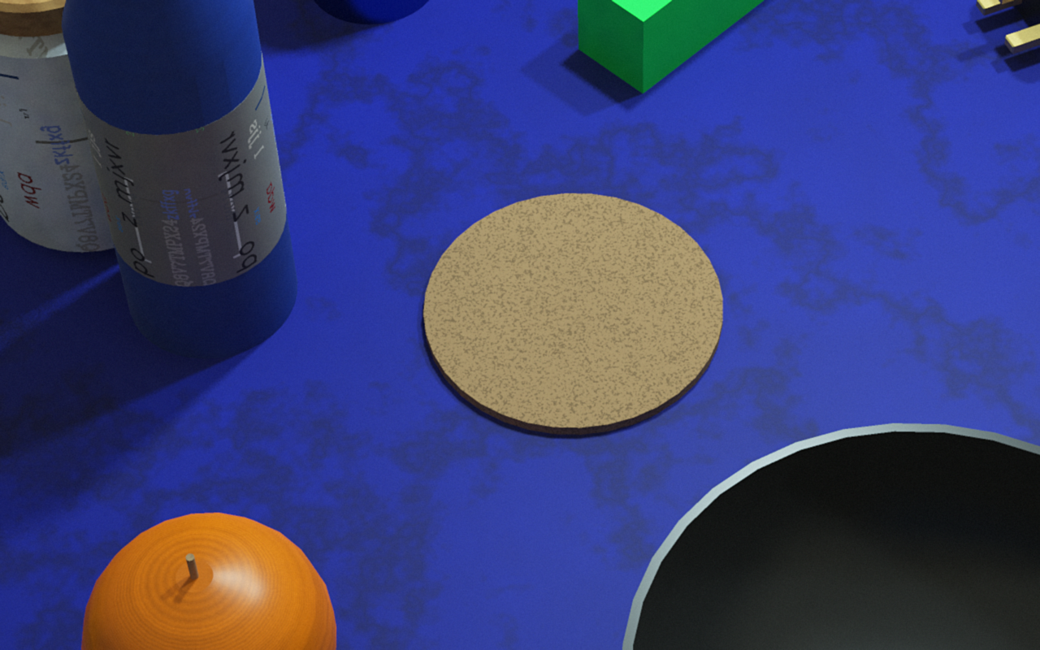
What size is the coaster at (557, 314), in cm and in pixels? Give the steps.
Real span ≈ 10.4 cm
Endpoints: (423, 314), (722, 314)
Apparent span = 722 - 423 = 299 px
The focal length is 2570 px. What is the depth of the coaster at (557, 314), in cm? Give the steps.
Distance from the camera = focal length × real span / apparent span = 2570 × 10.4 / 299 = 89.4 cm
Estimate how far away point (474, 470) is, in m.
0.86
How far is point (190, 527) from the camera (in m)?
0.77
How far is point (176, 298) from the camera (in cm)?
86.6
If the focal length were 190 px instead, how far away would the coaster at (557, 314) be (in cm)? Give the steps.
Distance from the camera = focal length × real span / apparent span = 190 × 10.4 / 299 = 6.6 cm
